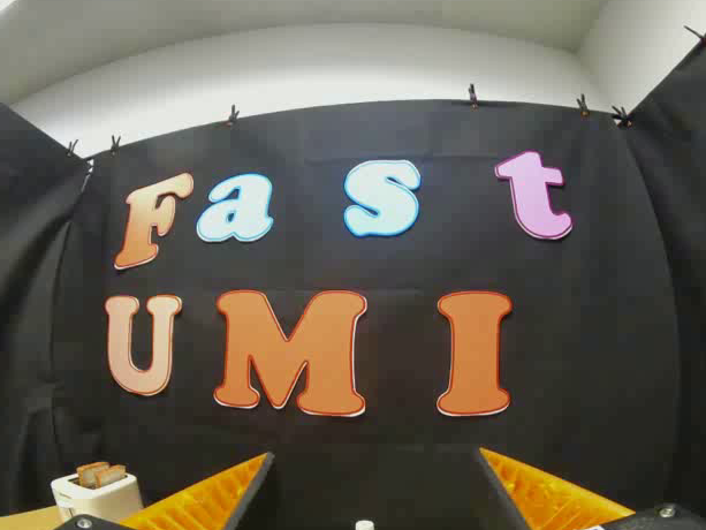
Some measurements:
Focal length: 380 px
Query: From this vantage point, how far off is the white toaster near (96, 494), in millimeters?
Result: 439 millimeters
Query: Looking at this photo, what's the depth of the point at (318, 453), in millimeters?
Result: 678 millimeters
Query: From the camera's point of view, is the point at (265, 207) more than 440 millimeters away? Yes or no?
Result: yes
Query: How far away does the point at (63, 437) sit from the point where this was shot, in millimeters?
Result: 738 millimeters
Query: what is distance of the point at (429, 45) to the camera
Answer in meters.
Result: 1.220 meters
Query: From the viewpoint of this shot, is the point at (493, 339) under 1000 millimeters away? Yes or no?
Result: yes
